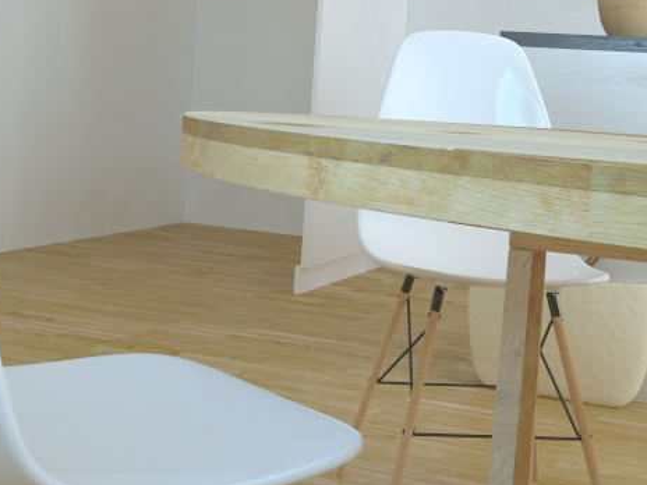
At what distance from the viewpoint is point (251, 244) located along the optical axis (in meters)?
5.80

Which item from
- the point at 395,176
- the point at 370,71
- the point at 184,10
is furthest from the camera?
the point at 184,10

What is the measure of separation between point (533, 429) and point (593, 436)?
4.30 feet

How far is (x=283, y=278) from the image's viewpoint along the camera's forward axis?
193 inches

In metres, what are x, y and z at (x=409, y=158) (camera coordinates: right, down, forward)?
(0.08, -0.08, 1.14)

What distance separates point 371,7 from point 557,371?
6.97 feet

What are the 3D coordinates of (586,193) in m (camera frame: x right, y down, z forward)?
(0.22, -0.04, 1.03)

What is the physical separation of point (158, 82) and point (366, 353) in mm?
2833

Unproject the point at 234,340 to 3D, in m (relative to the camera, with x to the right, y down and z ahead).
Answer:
(-0.26, 0.29, 3.68)

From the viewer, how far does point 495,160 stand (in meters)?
1.08

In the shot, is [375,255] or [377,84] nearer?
[375,255]

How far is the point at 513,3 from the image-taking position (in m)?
5.10

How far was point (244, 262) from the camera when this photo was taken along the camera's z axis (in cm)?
522

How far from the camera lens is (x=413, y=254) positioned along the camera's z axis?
236cm

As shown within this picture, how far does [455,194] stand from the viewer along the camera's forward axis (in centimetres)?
111

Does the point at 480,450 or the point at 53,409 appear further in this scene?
the point at 480,450

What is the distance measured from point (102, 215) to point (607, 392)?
124 inches

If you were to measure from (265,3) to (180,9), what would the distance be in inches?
17.0

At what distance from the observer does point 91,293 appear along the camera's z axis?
4281 millimetres

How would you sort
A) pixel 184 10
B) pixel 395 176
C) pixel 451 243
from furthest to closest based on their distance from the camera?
1. pixel 184 10
2. pixel 451 243
3. pixel 395 176

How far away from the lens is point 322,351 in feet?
11.8

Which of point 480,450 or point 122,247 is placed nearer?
point 480,450

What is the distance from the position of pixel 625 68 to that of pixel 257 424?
7.61 feet
